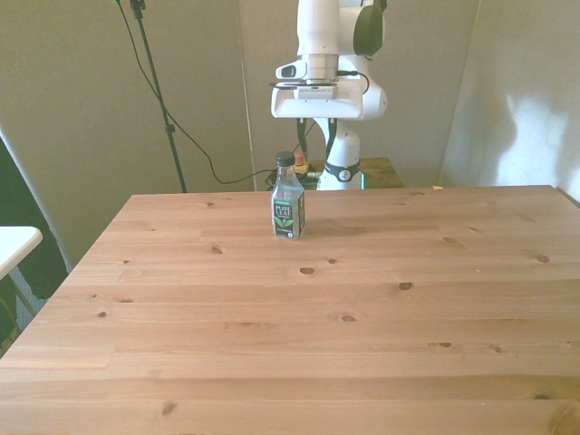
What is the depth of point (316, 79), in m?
0.726
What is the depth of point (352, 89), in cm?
73.4
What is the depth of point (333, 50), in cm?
70.2
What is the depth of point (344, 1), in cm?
88.3
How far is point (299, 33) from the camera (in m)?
0.706
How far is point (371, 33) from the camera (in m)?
0.733
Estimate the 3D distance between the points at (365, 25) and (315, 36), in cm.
12.0
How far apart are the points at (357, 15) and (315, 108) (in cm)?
20.3
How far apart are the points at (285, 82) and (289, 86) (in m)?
0.011
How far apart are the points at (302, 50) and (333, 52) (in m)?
0.063
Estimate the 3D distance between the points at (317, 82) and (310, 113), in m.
0.067
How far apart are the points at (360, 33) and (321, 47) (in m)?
0.108
